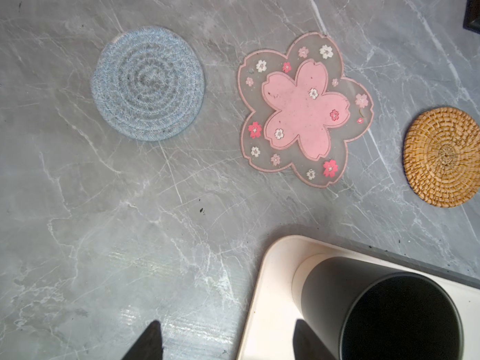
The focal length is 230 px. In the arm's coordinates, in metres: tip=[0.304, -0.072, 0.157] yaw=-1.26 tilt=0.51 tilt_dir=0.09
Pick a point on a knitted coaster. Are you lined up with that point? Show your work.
Knitted coaster: pixel (446, 153)
Going straight down, the gripper lands at: (209, 259)
Gap right in the image ≈ 0.270 m
Gap up in the image ≈ 0.105 m
Image right, in the arm's axes = (cos(yaw), sin(yaw)) = (cos(-1.26), sin(-1.26)) = (0.306, -0.952)
Image up, in the arm's axes = (-sin(yaw), cos(yaw)) = (0.952, 0.306)
Move = gap right × image right + gap up × image up = 0.270 × (0.306, -0.952) + 0.105 × (0.952, 0.306) = (0.183, -0.225) m
Target = tip + move = (0.304, -0.072) + (0.183, -0.225) = (0.487, -0.297) m
Distance to move = √(0.183² + (-0.225)²) = 0.290 m
Lined up (within 0.02 m)? 0.290 ≥ 0.02, so no
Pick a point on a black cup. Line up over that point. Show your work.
Black cup: pixel (381, 315)
Going straight down, the gripper lands at: (209, 259)
Gap right in the image ≈ 0.156 m
Gap up in the image ≈ -0.044 m
Image right, in the arm's axes = (cos(yaw), sin(yaw)) = (cos(-1.26), sin(-1.26)) = (0.306, -0.952)
Image up, in the arm's axes = (-sin(yaw), cos(yaw)) = (0.952, 0.306)
Move = gap right × image right + gap up × image up = 0.156 × (0.306, -0.952) + (-0.044) × (0.952, 0.306) = (0.006, -0.162) m
Target = tip + move = (0.304, -0.072) + (0.006, -0.162) = (0.310, -0.234) m
Distance to move = √(0.006² + (-0.162)²) = 0.162 m
Already lined up (within 0.02 m)? 0.162 ≥ 0.02, so no
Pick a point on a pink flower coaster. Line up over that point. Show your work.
Pink flower coaster: pixel (310, 108)
Going straight down, the gripper lands at: (209, 259)
Gap right in the image ≈ 0.110 m
Gap up in the image ≈ 0.150 m
Image right, in the arm's axes = (cos(yaw), sin(yaw)) = (cos(-1.26), sin(-1.26)) = (0.306, -0.952)
Image up, in the arm's axes = (-sin(yaw), cos(yaw)) = (0.952, 0.306)
Move = gap right × image right + gap up × image up = 0.110 × (0.306, -0.952) + 0.150 × (0.952, 0.306) = (0.176, -0.059) m
Target = tip + move = (0.304, -0.072) + (0.176, -0.059) = (0.480, -0.131) m
Distance to move = √(0.176² + (-0.059)²) = 0.186 m
Already lined up (within 0.02 m)? 0.186 ≥ 0.02, so no
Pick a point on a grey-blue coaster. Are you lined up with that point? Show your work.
Grey-blue coaster: pixel (148, 79)
Going straight down, the gripper lands at: (209, 259)
Gap right in the image ≈ -0.060 m
Gap up in the image ≈ 0.170 m
Image right, in the arm's axes = (cos(yaw), sin(yaw)) = (cos(-1.26), sin(-1.26)) = (0.306, -0.952)
Image up, in the arm's axes = (-sin(yaw), cos(yaw)) = (0.952, 0.306)
Move = gap right × image right + gap up × image up = -0.060 × (0.306, -0.952) + 0.170 × (0.952, 0.306) = (0.143, 0.109) m
Target = tip + move = (0.304, -0.072) + (0.143, 0.109) = (0.447, 0.037) m
Distance to move = √(0.143² + 0.109²) = 0.180 m
Lined up (within 0.02 m)? 0.180 ≥ 0.02, so no
